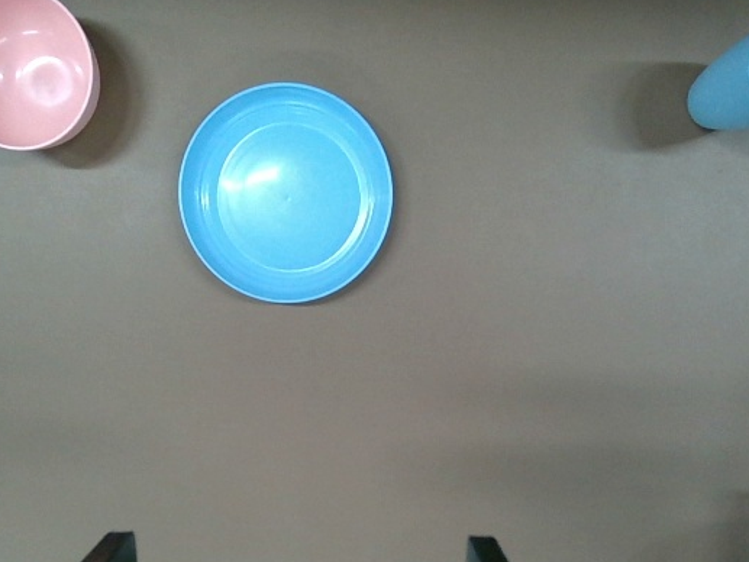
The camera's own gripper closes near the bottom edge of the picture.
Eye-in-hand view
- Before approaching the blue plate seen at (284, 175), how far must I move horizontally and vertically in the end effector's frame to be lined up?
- left by 4.2 cm; up by 17.7 cm
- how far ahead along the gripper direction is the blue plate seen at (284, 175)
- 39.0 cm
